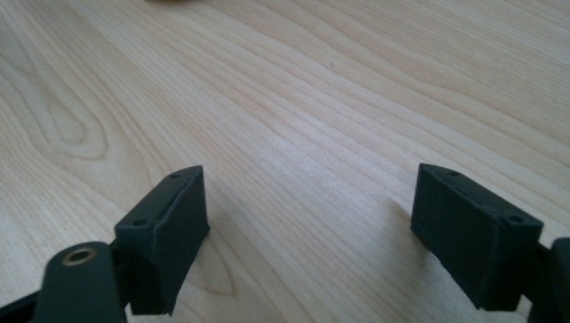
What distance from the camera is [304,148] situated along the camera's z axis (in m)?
0.120

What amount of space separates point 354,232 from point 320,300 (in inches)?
1.01

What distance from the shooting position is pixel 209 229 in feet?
0.344

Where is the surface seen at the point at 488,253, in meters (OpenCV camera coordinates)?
(0.044, 0.020, 0.062)

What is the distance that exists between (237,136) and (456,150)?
9.1 centimetres

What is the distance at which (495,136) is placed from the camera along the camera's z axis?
0.123 m

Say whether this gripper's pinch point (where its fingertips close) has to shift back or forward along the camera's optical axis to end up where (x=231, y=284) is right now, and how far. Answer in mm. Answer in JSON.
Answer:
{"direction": "back", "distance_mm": 17}

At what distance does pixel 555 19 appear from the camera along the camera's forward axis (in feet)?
0.526

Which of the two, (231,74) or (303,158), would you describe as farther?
(231,74)

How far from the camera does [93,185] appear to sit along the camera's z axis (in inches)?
4.43

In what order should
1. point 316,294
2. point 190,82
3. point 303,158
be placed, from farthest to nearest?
point 190,82
point 303,158
point 316,294

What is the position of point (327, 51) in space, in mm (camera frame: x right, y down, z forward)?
(22, -56, 149)

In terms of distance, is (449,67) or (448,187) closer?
(448,187)

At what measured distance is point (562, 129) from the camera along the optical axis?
0.407 feet

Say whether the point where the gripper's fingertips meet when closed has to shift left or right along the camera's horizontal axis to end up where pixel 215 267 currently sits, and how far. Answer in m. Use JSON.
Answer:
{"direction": "left", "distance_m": 0.032}

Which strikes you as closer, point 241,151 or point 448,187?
point 448,187

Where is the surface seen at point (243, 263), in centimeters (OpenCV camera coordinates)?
(-1.4, 3.4, 9.8)

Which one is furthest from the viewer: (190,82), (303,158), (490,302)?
(190,82)

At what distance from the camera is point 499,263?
6.1 cm

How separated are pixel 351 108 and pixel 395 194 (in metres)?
0.043

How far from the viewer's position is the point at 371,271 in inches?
3.81

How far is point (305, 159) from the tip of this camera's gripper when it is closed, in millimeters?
9

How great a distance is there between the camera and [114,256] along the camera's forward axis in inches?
2.35

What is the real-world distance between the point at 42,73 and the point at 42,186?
6.5 centimetres

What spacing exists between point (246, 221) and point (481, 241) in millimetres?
71

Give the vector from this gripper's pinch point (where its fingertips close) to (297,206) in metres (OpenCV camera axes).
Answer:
(-0.004, 0.010, -0.004)

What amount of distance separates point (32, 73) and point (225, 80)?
0.312 feet
